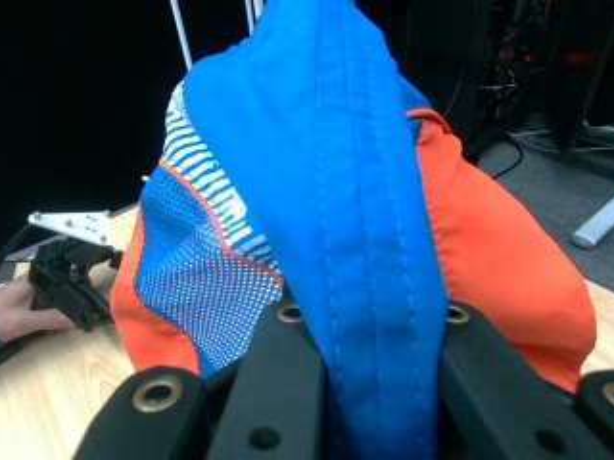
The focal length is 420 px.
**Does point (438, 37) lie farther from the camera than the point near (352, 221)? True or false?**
true

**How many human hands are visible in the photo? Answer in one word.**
One

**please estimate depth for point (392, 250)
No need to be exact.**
7 cm, roughly.

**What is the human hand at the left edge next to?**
The hand is next to a black device.

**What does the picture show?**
A robot's black gripper holds up a blue and orange fabric item with mesh and striped parts over a light wooden table, with a hand at the left edge.

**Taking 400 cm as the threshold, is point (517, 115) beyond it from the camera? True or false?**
false

